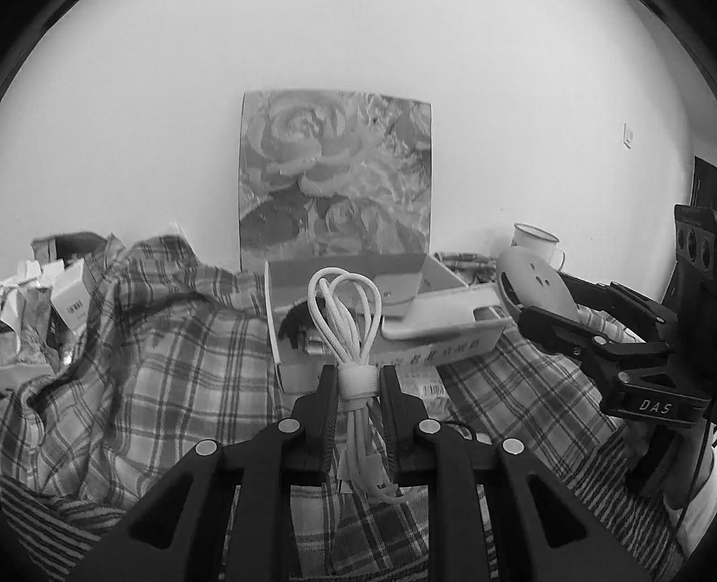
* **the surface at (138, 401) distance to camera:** 16.8 centimeters
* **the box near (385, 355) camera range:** 22.3 centimeters
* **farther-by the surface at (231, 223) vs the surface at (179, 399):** 20.7 centimeters
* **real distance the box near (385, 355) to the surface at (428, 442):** 15.0 centimeters
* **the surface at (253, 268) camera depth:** 38.0 centimeters
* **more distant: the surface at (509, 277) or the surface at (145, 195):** The surface at (145, 195)
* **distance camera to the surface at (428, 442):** 7.3 centimeters
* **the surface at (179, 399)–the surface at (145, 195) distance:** 34.9 centimeters
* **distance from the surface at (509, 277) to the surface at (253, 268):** 33.9 centimeters
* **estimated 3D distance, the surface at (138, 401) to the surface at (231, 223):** 31.5 centimeters
